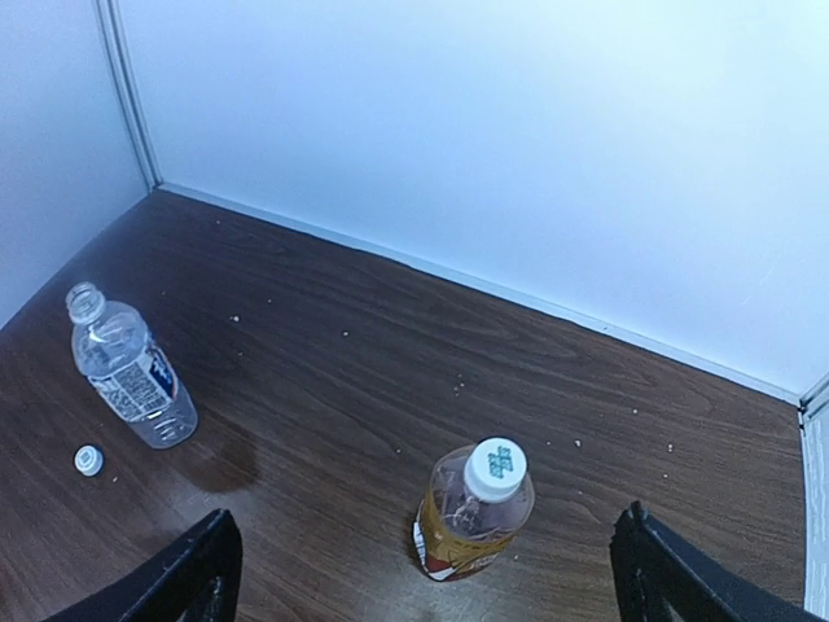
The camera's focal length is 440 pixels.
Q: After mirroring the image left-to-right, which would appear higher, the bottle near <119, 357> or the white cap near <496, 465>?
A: The bottle.
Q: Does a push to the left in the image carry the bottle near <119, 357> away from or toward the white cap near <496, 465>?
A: Away from.
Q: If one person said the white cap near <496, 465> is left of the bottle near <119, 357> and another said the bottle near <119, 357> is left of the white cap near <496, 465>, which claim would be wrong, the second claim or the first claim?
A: The first claim.
